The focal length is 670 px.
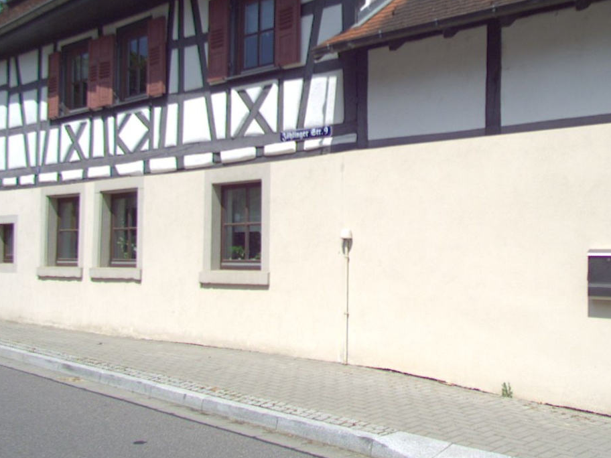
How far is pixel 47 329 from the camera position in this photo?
11.8 m

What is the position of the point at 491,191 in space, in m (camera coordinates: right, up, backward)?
(1.88, 0.38, -6.58)

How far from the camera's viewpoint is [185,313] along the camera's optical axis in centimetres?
978

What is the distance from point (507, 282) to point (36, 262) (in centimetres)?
916

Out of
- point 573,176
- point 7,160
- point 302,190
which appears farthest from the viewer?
point 7,160

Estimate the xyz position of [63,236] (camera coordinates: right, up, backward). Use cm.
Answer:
(-432, -15, -1276)

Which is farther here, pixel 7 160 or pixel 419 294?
pixel 7 160

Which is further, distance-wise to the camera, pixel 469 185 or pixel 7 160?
pixel 7 160

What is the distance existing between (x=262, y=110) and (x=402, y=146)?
2.46 metres

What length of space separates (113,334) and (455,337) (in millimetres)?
6077

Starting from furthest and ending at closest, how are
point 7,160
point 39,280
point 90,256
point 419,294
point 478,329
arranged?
point 7,160 > point 39,280 > point 90,256 > point 419,294 > point 478,329

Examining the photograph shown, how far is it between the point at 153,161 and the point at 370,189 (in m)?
4.37

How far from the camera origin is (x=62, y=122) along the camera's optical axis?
41.2 ft

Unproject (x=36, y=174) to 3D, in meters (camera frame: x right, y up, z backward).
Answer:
(-4.94, 0.97, -13.19)

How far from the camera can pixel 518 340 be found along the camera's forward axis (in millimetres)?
6336

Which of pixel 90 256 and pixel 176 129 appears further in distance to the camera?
pixel 90 256

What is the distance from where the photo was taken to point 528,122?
6512 millimetres

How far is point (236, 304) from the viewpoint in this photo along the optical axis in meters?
9.11

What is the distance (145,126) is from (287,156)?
10.1ft

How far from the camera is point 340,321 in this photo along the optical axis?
788 cm

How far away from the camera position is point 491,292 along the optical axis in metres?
6.54

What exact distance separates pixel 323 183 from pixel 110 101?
503 cm

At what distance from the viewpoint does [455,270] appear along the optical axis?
270 inches
